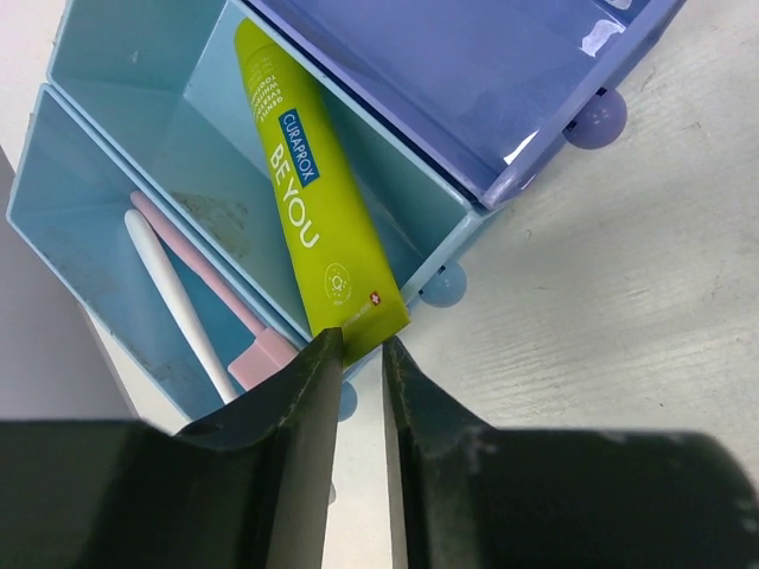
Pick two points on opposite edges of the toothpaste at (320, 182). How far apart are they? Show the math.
Actual span ≈ 2.8 cm
Endpoints: (276, 200), (350, 171)
Span in pixels = sqrt((350 - 276)^2 + (200 - 171)^2) = 79 px
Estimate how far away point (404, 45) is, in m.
0.192
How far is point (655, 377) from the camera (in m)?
0.189
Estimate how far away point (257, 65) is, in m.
0.178
